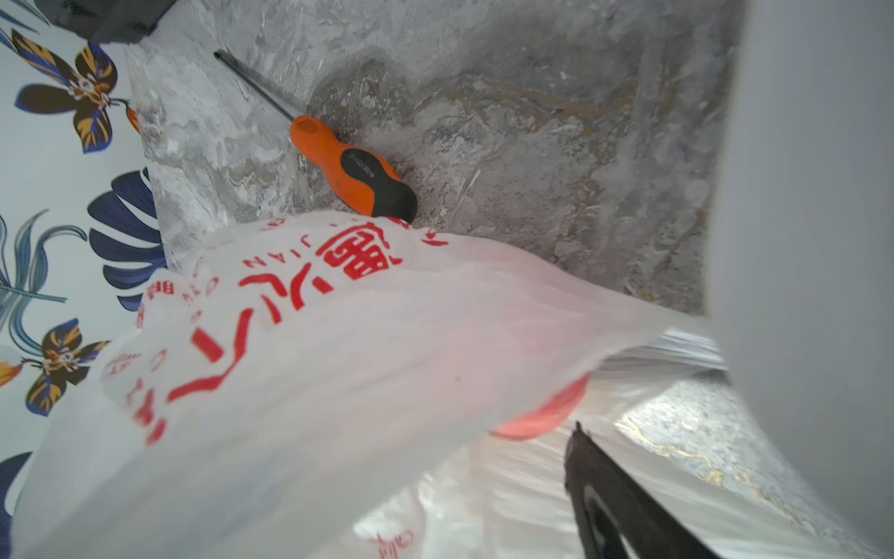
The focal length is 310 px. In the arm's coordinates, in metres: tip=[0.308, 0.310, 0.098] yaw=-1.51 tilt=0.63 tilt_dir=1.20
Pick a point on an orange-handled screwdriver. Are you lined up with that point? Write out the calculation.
Orange-handled screwdriver: at (355, 166)
Spot straight below the gripper: (528, 344)
Offset right in the image: about -0.092 m
Offset up in the image: about 0.087 m
Image right, in the arm's axes = (cos(yaw), sin(yaw)) = (cos(-1.51), sin(-1.51)) = (0.061, -0.998)
Image up, in the arm's axes = (-sin(yaw), cos(yaw)) = (0.998, 0.061)
Move = offset right * image right + offset up * image up = -0.092 * (0.061, -0.998) + 0.087 * (0.998, 0.061) = (0.081, 0.097) m
Goal = tip + move = (0.308, 0.310) + (0.081, 0.097) = (0.389, 0.407) m
Length of the move = sqrt(0.081^2 + 0.097^2) = 0.126 m
Lined up (within 0.02 m)? 0.126 >= 0.02, so no
